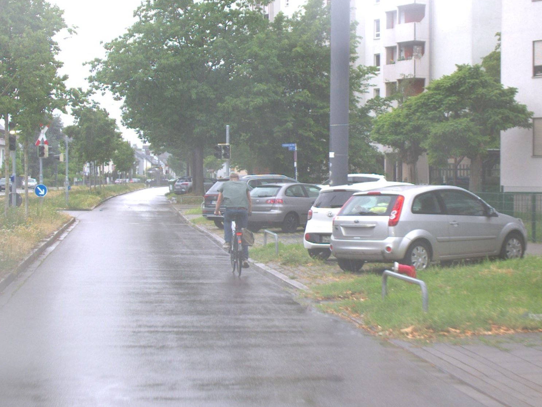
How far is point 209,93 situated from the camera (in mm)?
77165

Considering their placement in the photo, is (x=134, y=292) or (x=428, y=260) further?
(x=428, y=260)

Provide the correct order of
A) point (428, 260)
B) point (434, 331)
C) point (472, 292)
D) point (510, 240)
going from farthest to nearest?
point (510, 240), point (428, 260), point (472, 292), point (434, 331)

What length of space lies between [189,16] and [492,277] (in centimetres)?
6007

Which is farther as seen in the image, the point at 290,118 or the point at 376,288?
the point at 290,118

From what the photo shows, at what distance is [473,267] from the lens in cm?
1840

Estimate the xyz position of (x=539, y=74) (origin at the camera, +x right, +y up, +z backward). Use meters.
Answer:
(9.71, 4.64, -45.26)

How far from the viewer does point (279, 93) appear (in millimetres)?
73126

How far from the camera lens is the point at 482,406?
28.1 feet

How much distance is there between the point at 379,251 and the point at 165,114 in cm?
5661

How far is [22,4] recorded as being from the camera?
2934 cm

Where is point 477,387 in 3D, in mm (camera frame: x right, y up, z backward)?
(1544, -1372, -9392)

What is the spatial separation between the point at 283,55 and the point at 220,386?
213 feet

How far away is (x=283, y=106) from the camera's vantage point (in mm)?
76744

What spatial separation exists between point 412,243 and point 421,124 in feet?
97.1

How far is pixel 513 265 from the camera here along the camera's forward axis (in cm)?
1905

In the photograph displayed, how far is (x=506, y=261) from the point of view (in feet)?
62.5

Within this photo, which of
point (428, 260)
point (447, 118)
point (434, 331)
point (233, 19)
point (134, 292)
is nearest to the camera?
point (434, 331)

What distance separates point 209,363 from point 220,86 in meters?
64.3

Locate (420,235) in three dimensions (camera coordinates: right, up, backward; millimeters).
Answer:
(2378, -500, -19937)

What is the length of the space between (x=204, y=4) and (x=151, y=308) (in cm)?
6125

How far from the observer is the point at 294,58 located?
251 feet

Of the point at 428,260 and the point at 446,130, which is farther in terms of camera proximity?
the point at 446,130
